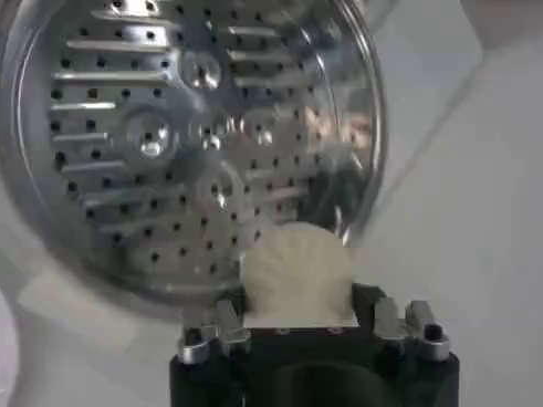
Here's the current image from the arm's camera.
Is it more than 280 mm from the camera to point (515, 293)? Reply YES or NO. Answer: YES
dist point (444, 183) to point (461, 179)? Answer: 25 mm
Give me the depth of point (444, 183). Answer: 558 mm
